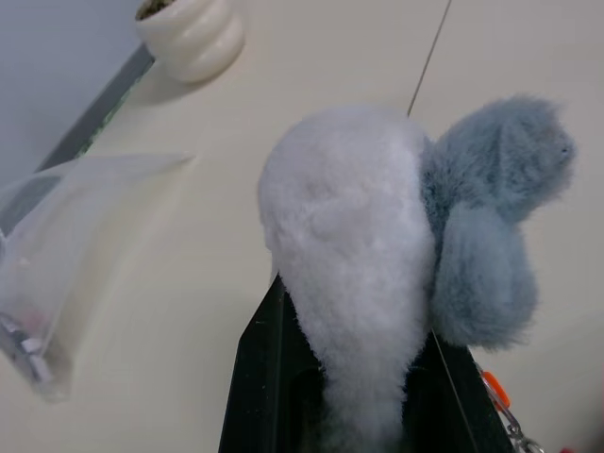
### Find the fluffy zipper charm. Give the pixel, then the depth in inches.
(378, 255), 2.4 inches

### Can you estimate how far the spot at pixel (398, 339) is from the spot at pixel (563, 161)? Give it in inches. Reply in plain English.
The spot at pixel (563, 161) and the spot at pixel (398, 339) sit about 1.4 inches from each other.

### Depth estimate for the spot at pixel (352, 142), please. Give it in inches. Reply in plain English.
The distance between the camera and the spot at pixel (352, 142) comes out to 2.7 inches.

